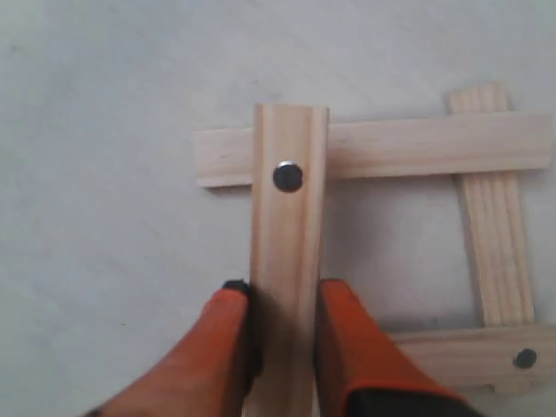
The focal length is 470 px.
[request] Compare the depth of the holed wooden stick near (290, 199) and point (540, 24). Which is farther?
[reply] point (540, 24)
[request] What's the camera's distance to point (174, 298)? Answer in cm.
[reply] 15.5
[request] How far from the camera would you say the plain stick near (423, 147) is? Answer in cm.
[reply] 14.1
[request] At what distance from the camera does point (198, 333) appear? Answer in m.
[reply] 0.087
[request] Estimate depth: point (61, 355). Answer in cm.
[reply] 15.5
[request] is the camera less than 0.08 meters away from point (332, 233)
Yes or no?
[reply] No
